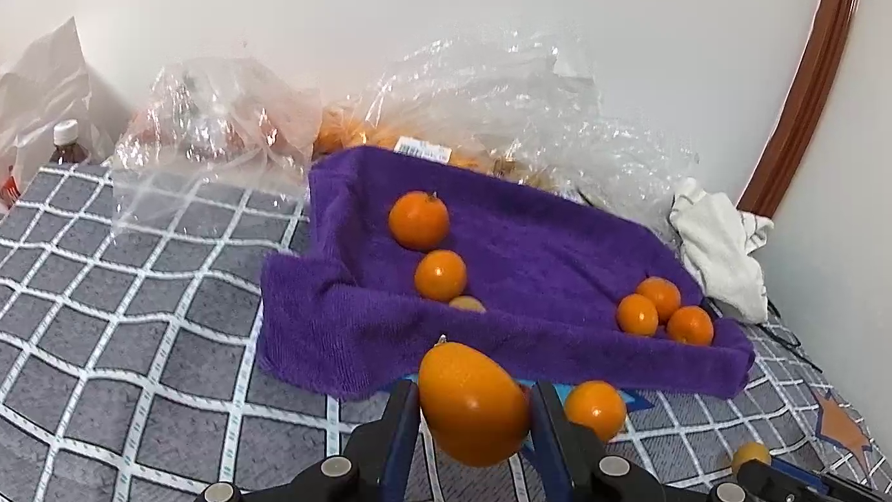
> For a 2 cm opening, is the round orange at x=416, y=222 narrow enough?
no
> In terms of depth, which comes first from the camera: the round orange at x=416, y=222 or the oval orange fruit at x=596, y=406?
oval orange fruit
